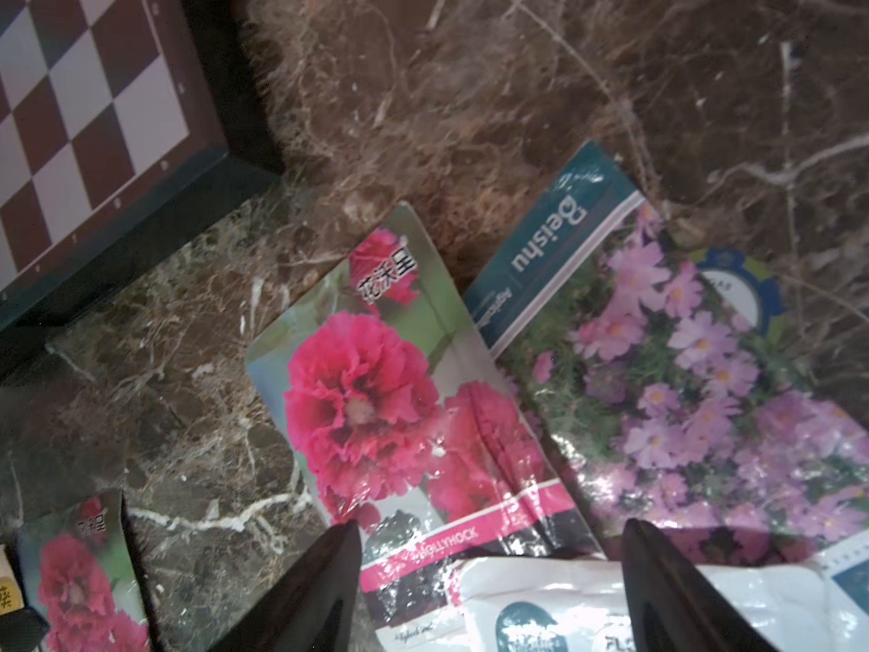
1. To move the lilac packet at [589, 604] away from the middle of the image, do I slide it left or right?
right
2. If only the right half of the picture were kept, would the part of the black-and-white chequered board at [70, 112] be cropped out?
yes
